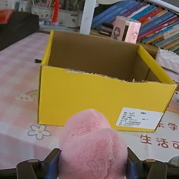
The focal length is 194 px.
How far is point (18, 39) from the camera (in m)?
0.69
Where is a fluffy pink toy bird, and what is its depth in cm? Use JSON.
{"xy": [91, 152], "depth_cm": 11.7}
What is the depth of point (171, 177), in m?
0.09
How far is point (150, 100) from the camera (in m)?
0.34
